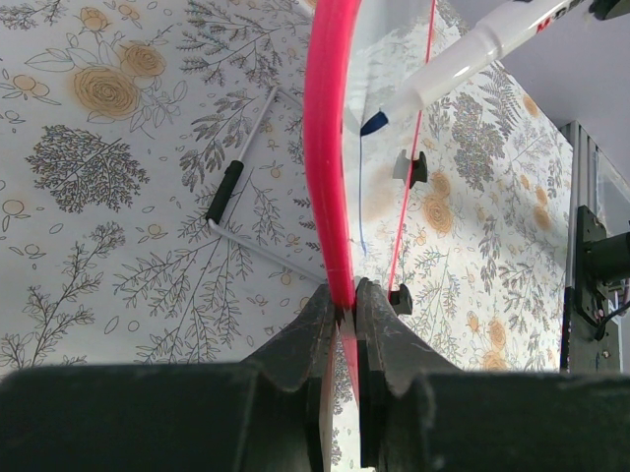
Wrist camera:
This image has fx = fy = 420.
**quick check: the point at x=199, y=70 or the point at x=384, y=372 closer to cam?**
point at x=384, y=372

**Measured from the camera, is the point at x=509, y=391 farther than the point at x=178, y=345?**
no

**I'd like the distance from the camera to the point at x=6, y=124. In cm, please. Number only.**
26.0

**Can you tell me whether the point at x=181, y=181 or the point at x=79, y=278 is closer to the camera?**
point at x=79, y=278

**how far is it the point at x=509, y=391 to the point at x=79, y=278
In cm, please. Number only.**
26.6

